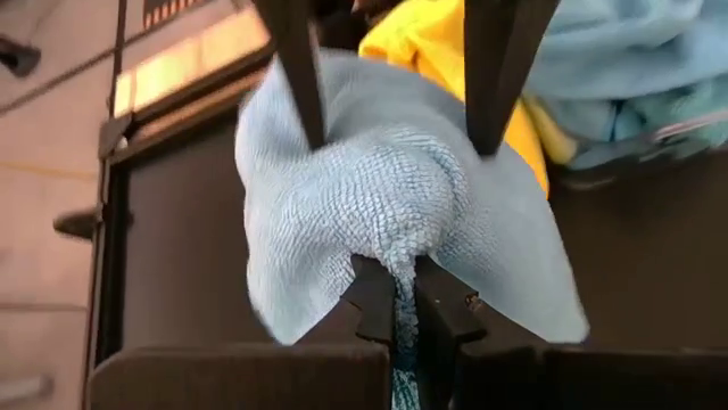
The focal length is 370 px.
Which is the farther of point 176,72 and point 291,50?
point 176,72

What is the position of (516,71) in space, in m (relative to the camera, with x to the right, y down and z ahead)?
(0.046, -0.042, 0.112)

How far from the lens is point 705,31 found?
0.200 metres

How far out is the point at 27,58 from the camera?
2.516 m

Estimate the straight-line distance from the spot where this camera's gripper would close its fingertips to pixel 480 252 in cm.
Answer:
2.5

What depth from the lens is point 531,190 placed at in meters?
0.135

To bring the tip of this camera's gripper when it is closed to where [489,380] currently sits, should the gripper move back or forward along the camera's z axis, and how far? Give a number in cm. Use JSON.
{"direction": "back", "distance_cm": 6.2}

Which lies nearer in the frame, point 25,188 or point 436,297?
point 436,297

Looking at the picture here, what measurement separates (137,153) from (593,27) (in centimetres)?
52.1

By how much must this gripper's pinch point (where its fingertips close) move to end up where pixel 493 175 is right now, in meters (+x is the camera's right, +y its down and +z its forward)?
(0.033, -0.030, 0.015)

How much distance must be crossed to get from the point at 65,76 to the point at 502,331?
313.5 cm

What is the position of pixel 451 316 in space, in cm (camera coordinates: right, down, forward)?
(1.5, 1.9, 6.6)

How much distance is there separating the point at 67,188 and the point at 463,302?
2490 millimetres

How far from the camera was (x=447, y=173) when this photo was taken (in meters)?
0.106

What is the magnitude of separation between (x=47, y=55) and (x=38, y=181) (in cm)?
106.3

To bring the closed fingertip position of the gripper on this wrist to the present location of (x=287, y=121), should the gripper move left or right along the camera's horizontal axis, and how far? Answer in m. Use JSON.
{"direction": "left", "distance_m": 0.038}

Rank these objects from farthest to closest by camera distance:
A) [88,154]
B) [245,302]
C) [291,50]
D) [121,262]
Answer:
[88,154] > [121,262] > [245,302] > [291,50]

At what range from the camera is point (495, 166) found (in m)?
0.128

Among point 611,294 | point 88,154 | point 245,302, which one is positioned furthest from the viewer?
point 88,154

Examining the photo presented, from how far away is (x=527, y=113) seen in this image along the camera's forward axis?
0.293 metres

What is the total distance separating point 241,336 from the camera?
1.206 feet

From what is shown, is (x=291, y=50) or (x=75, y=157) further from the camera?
(x=75, y=157)

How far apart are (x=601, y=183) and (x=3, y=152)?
3.196 meters

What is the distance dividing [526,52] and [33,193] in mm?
2733

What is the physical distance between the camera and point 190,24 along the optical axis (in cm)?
206.1

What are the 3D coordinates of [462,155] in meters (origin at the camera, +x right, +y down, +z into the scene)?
(0.030, -0.017, 0.115)

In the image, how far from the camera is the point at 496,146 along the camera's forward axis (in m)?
0.125
